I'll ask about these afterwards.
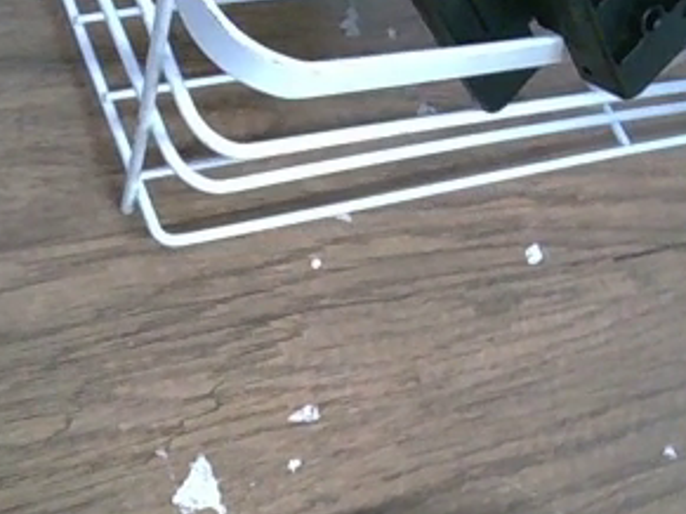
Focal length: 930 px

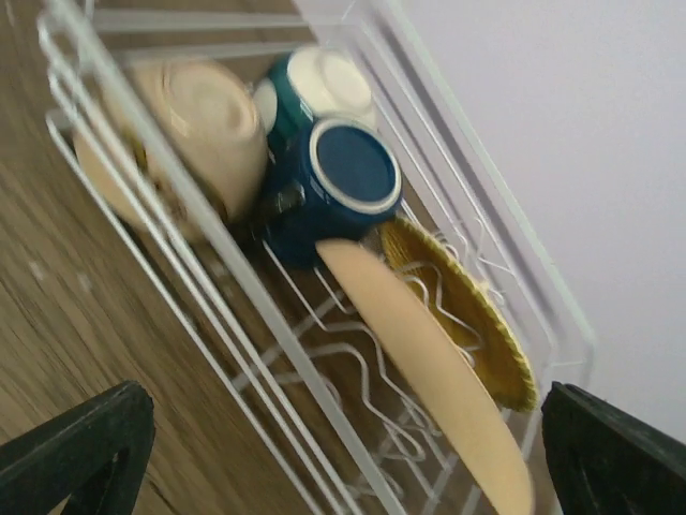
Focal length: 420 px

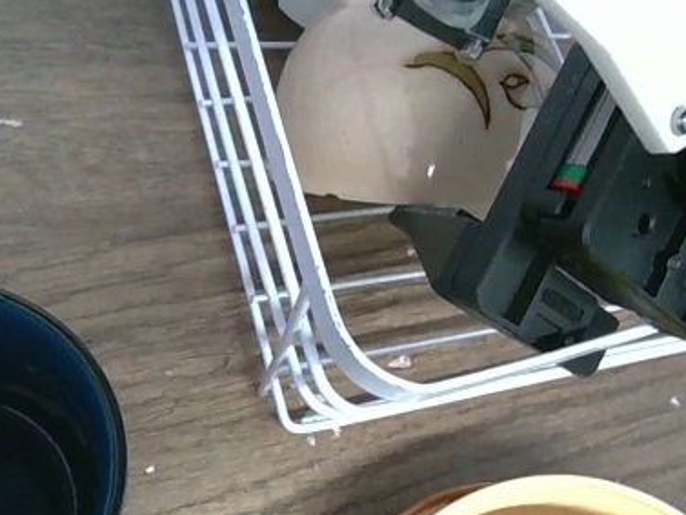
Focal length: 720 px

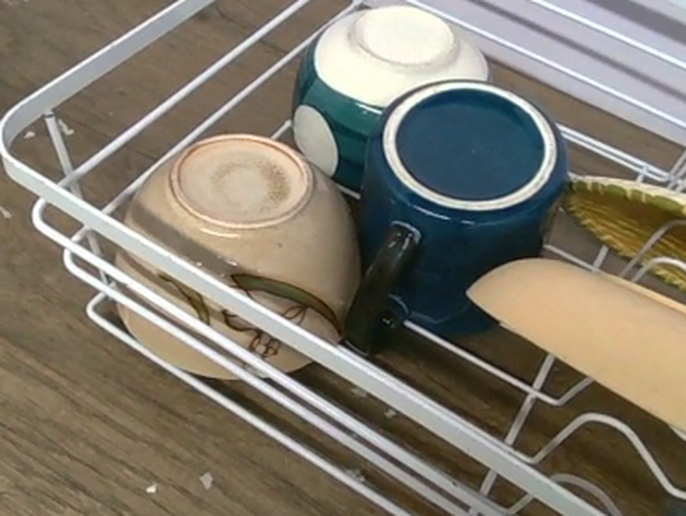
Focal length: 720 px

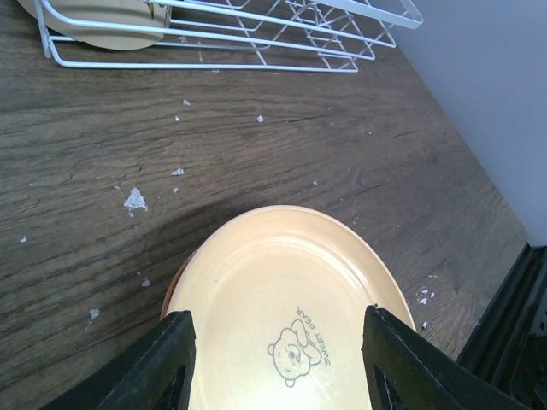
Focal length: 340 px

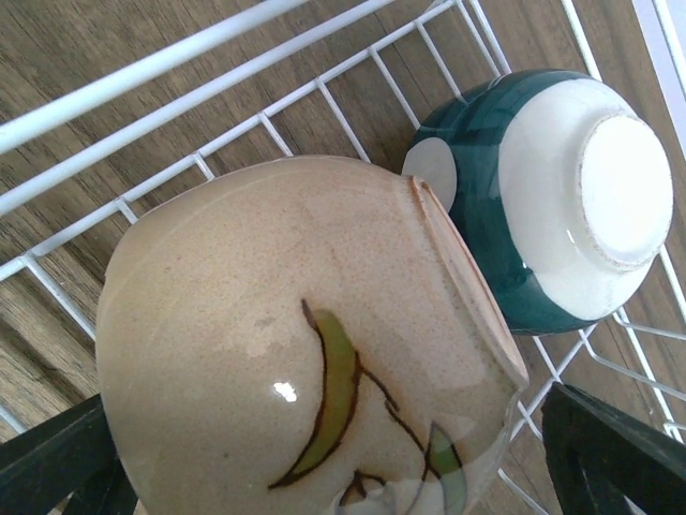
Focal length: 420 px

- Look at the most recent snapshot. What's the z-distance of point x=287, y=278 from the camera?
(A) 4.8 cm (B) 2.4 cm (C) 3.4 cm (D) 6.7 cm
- (D)
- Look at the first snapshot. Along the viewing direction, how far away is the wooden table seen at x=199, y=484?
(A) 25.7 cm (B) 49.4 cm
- (A)
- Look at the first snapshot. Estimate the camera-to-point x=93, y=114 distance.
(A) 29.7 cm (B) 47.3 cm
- (A)
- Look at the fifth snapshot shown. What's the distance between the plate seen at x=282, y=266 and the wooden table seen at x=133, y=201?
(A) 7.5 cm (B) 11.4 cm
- (B)
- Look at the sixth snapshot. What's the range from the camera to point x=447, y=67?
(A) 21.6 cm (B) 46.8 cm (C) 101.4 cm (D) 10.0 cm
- (A)
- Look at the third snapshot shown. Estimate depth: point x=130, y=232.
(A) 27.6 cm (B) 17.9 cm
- (A)
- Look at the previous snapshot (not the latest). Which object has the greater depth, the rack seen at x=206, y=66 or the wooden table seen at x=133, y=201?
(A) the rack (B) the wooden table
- (A)
